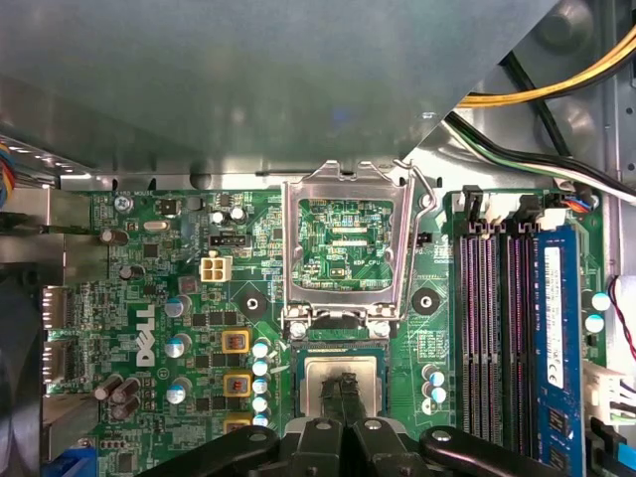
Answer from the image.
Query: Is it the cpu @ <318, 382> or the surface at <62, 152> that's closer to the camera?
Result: the surface at <62, 152>
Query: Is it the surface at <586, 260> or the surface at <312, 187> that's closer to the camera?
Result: the surface at <312, 187>
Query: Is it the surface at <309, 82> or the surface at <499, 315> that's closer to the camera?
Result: the surface at <309, 82>
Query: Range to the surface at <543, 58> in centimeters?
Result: roughly 18.8 centimeters
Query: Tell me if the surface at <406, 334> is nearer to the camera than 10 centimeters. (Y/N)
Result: N
